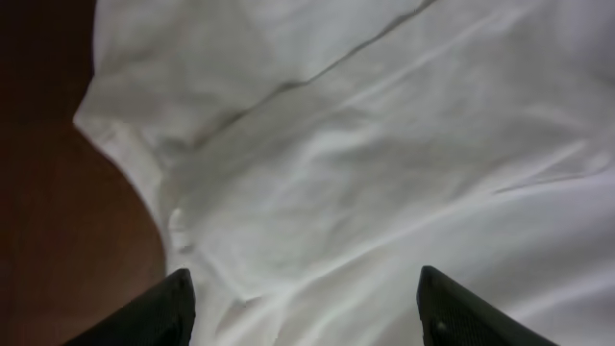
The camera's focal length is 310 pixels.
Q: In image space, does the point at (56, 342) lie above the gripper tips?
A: no
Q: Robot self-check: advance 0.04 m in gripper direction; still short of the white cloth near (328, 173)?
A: yes
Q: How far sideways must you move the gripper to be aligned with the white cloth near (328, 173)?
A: right 0.01 m
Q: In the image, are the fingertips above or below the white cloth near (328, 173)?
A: below
